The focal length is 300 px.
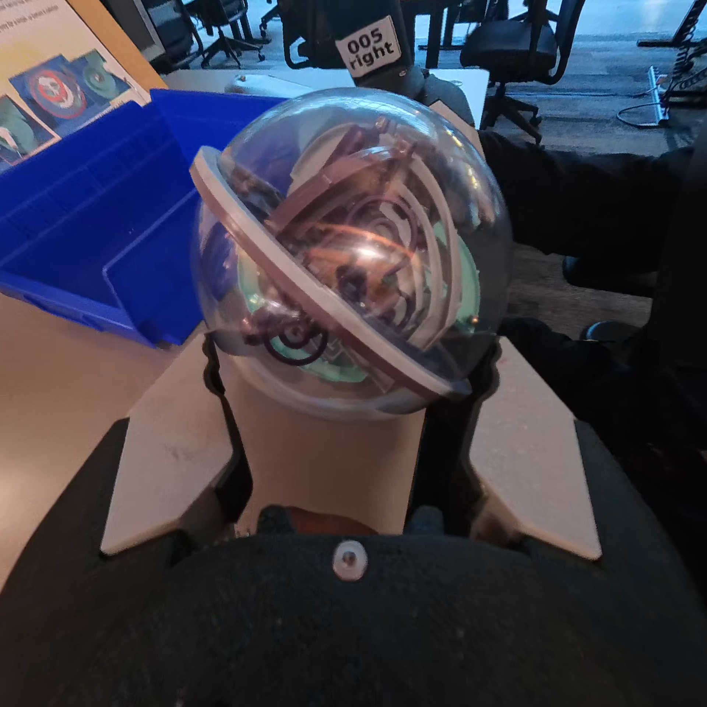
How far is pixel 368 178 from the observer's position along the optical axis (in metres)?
0.104

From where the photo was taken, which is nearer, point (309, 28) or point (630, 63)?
point (309, 28)

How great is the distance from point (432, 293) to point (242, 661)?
0.318 ft

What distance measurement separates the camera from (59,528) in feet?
0.189

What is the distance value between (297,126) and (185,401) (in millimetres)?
106

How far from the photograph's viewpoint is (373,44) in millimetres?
204

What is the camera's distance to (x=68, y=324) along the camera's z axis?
31.0 centimetres

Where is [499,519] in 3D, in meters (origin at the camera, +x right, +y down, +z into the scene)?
(0.030, 0.034, 0.062)

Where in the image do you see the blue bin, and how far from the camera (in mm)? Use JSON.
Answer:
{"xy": [95, 229], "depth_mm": 350}

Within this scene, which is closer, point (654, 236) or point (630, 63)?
point (654, 236)

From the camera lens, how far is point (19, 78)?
1.037 feet

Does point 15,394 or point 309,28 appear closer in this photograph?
point 15,394

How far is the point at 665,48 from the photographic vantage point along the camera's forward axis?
8.205 feet

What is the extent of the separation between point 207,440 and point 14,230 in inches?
15.48

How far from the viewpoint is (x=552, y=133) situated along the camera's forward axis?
1.923 metres

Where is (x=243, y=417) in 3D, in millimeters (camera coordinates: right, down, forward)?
(-89, 52, 241)

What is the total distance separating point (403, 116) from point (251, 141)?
0.058 metres

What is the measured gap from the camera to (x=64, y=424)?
0.817 feet

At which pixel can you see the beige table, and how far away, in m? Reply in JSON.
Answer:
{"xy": [57, 382], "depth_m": 0.272}

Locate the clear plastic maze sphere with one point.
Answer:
(352, 252)
